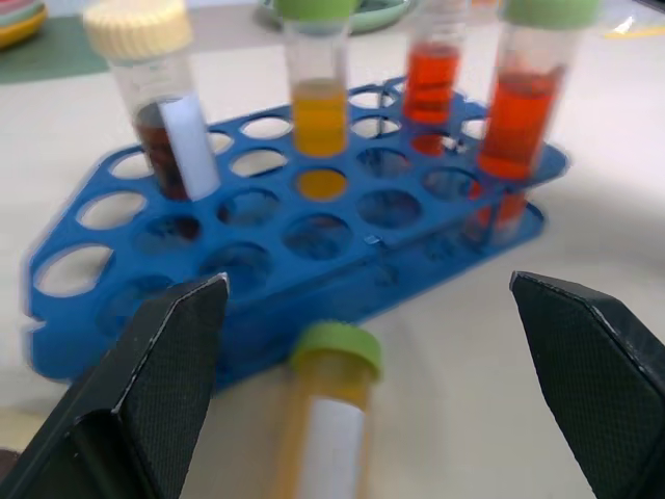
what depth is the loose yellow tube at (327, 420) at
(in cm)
about 13.0cm

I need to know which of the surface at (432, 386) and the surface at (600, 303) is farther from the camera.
the surface at (432, 386)

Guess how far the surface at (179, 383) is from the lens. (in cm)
about 7.2cm

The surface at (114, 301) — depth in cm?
about 14.9cm

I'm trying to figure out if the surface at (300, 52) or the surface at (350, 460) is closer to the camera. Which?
the surface at (350, 460)

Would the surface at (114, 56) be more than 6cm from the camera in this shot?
yes

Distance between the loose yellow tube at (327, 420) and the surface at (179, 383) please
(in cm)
about 7.0cm

